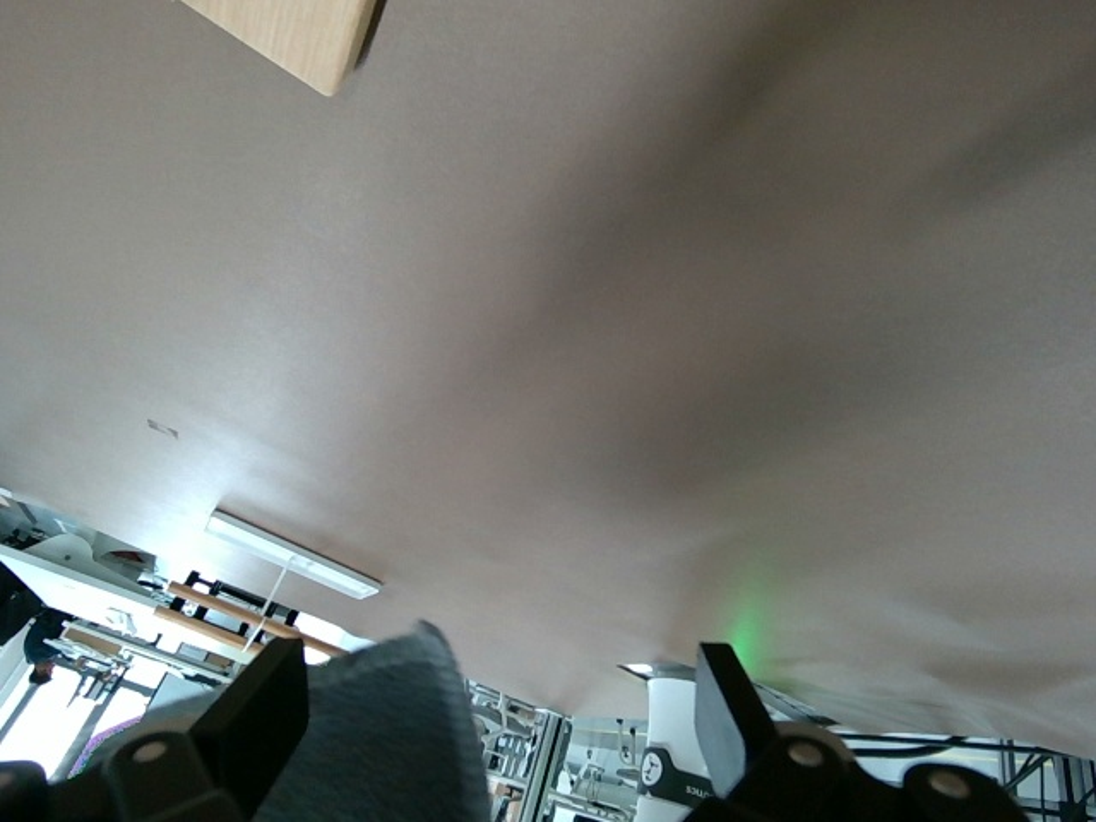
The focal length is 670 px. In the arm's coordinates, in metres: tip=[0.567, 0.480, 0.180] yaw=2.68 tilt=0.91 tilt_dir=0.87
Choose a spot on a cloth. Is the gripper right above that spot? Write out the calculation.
Cloth: pixel (386, 745)
Spot straight below the gripper: (651, 197)
Error right in the image ~ -0.023 m
Error up in the image ~ -0.009 m
Image right, in the arm's axes = (cos(yaw), sin(yaw)) = (cos(2.68), sin(2.68)) = (-0.895, 0.445)
Image up, in the arm's axes = (-sin(yaw), cos(yaw)) = (-0.445, -0.895)
Move = error right * image right + error up * image up = -0.023 * (-0.895, 0.445) + (-0.009) * (-0.445, -0.895) = (0.025, -0.002) m
Goal = tip + move = (0.567, 0.480) + (0.025, -0.002) = (0.592, 0.478) m
Distance to move = sqrt(0.025**2 + (-0.002)**2) = 0.025 m
Lined up (within 0.02 m)? 0.025 >= 0.02, so no
